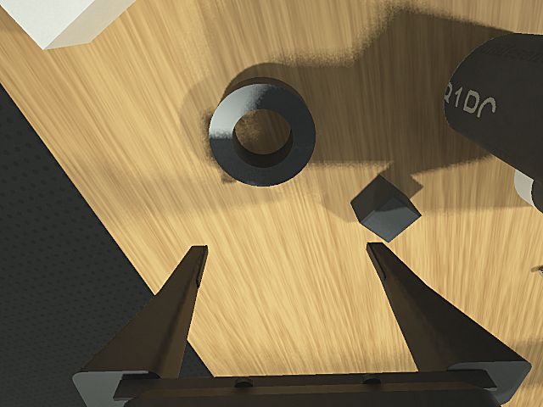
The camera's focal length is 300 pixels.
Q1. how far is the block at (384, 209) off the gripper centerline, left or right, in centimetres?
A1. Compared with the fingertips, the block at (384, 209) sits off to the side by 5.8cm to the right.

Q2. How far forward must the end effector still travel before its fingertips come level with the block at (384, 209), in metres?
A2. Ignoring sideways offset, the block at (384, 209) is ahead of the fingertips along the gripper's pointing direction by 0.025m.

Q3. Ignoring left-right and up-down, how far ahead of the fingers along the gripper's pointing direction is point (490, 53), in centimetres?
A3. To be level with point (490, 53), the gripper must still advance 2.8cm.

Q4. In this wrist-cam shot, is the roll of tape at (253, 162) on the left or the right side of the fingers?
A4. In the photo, the roll of tape at (253, 162) is found to the left of the gripper.

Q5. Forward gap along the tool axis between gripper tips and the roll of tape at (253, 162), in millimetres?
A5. Measured along the approach axis, the fingertips are short of the roll of tape at (253, 162) by 37mm.

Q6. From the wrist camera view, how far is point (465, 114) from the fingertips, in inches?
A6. The distance from the fingertips to point (465, 114) is 4.2in.

